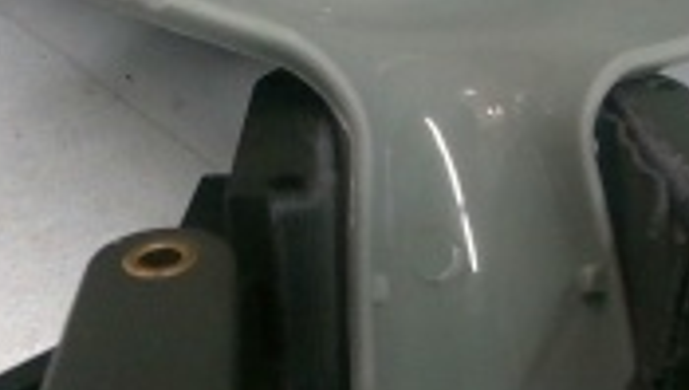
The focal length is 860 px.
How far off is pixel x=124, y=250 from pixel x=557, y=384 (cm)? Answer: 4.2 cm.
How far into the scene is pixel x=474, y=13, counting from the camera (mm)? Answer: 119 mm.
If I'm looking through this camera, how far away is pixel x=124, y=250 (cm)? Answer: 7.7 cm.
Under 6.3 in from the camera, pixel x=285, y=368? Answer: Yes.
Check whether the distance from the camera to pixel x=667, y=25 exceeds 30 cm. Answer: No.
